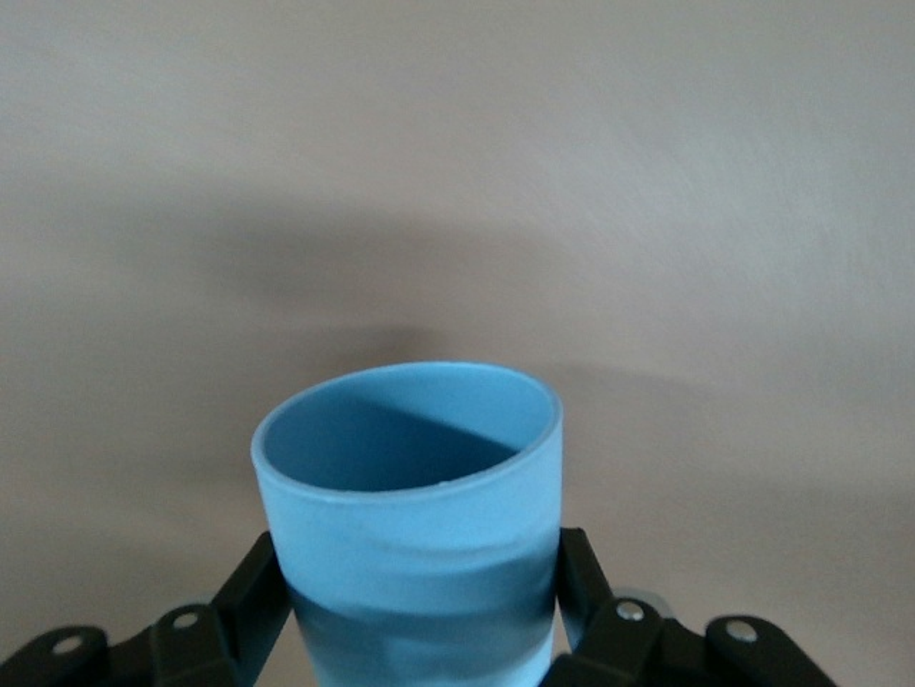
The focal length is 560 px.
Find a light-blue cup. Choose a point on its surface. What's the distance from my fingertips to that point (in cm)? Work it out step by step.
Where the fingertips would meet: pixel (424, 547), depth ≈ 16.4 cm
Light-blue cup: pixel (439, 573), depth ≈ 12.0 cm
Forward = object depth − fingertip depth = 12.0 − 16.4 = -4.4 cm
Right of the fingertips ≈ 0.6 cm
Down from the fingertips ≈ -1.0 cm
Distance = √(forward² + right² + down²) = √((-4.4)² + 0.6² + (-1.0)²) = 4.6 cm
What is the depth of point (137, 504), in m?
0.254
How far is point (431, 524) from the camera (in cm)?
11.6
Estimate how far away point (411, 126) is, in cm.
21.0
